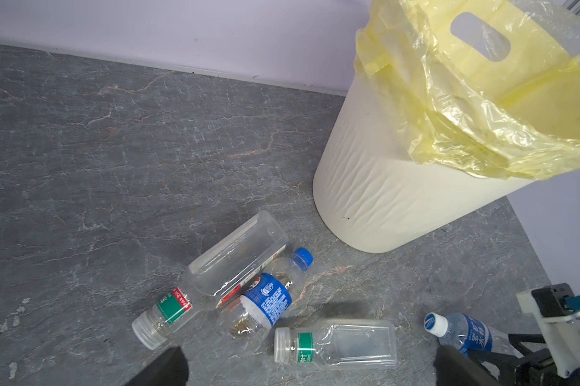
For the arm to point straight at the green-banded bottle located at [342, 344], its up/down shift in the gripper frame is 196 mm down.
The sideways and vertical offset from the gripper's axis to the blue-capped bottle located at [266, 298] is 46 mm to the left and 139 mm down.
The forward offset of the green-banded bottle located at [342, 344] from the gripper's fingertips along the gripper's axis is 164 mm.
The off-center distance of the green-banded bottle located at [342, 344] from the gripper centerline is 51 mm to the right.
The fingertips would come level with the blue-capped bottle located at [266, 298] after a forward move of 184 mm.
